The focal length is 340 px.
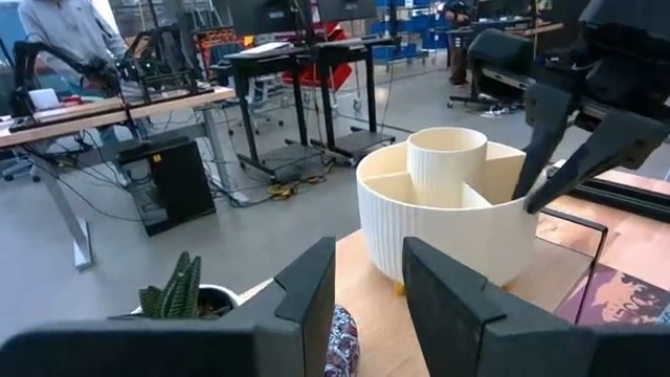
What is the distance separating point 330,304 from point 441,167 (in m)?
0.185

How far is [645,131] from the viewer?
0.190 m

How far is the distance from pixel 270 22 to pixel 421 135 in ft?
8.572

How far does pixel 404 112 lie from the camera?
4.164 m

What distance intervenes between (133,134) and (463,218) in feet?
7.899

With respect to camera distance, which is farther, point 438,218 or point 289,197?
point 289,197

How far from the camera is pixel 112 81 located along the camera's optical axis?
200.0cm

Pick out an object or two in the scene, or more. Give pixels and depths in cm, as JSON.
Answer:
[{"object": "plant", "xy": [184, 293], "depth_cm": 17.2}]

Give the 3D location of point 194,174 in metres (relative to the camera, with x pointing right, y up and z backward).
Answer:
(-0.974, 0.120, -2.288)

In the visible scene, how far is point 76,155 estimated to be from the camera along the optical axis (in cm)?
209.0

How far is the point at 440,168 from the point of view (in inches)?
9.85

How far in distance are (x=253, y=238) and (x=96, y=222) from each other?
4.265 feet

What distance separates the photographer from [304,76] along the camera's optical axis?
3263mm

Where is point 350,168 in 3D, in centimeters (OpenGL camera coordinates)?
(10.4, 20.6, -293.0)

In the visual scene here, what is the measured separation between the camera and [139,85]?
6.520 feet

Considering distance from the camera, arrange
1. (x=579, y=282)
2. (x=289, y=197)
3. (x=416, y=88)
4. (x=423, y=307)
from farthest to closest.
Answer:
(x=416, y=88), (x=289, y=197), (x=579, y=282), (x=423, y=307)

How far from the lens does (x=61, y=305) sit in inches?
67.68

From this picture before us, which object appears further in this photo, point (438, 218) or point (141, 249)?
point (141, 249)
